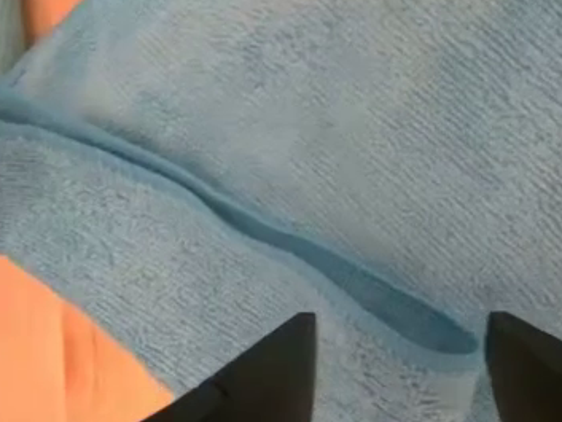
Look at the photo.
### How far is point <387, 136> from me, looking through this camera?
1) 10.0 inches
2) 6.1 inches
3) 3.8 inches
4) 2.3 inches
2) 6.1 inches

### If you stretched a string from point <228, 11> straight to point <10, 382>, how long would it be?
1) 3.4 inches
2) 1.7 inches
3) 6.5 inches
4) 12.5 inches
3) 6.5 inches

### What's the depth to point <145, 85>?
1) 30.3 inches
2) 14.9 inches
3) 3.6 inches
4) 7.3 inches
4) 7.3 inches

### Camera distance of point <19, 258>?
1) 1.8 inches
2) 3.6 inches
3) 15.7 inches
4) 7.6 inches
4) 7.6 inches

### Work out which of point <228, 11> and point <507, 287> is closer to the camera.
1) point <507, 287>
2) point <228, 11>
1) point <507, 287>

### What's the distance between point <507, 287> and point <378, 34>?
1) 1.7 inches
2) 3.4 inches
2) 3.4 inches

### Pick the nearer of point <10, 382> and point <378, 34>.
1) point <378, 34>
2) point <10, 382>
1) point <378, 34>

